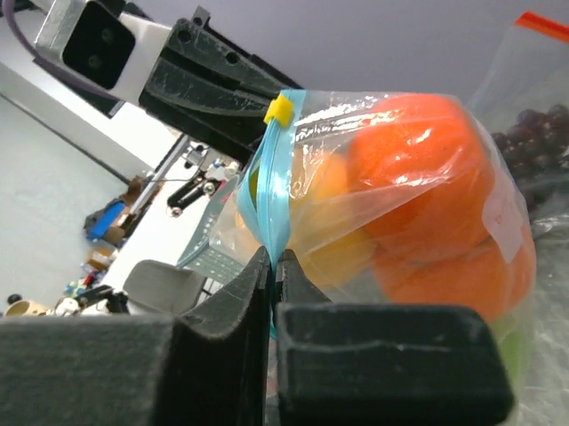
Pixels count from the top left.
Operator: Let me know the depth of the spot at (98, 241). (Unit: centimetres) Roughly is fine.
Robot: It's roughly 291 centimetres from the lens.
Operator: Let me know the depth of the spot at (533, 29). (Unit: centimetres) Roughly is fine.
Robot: It's roughly 28 centimetres from the lens.
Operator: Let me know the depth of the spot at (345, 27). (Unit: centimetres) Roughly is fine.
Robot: It's roughly 60 centimetres from the lens.
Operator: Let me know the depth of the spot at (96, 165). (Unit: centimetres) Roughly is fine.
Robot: It's roughly 320 centimetres from the lens.
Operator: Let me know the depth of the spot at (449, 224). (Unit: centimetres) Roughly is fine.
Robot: It's roughly 14 centimetres from the lens.
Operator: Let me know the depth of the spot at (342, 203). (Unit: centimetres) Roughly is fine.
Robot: It's roughly 14 centimetres from the lens.
